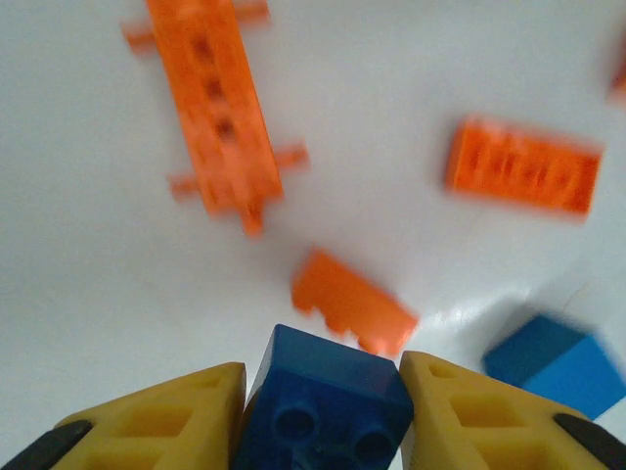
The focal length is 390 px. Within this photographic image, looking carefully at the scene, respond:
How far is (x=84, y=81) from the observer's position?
0.16m

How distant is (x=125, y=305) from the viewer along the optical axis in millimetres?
170

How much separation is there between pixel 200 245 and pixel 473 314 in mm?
132

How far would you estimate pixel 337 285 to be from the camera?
5.70 inches

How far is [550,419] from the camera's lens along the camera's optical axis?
62 millimetres

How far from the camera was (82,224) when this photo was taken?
0.546 ft

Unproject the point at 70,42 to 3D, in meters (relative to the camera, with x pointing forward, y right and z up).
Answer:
(0.161, -0.103, 0.081)

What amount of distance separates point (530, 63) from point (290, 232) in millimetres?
136

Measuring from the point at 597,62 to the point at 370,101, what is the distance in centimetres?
11.0

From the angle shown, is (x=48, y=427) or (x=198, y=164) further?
(x=48, y=427)

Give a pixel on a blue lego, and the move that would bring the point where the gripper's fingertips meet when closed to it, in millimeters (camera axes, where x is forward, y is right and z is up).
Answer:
(328, 387), offset (-18, 1, 5)

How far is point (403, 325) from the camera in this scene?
148mm

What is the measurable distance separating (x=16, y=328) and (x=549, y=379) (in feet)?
0.74

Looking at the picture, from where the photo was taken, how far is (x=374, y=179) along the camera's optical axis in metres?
0.17

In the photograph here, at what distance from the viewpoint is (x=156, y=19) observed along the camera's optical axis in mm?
145

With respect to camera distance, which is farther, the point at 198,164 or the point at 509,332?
the point at 509,332

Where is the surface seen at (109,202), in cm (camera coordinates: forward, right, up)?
(16.7, -8.9, 1.4)

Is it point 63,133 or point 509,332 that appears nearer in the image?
point 63,133
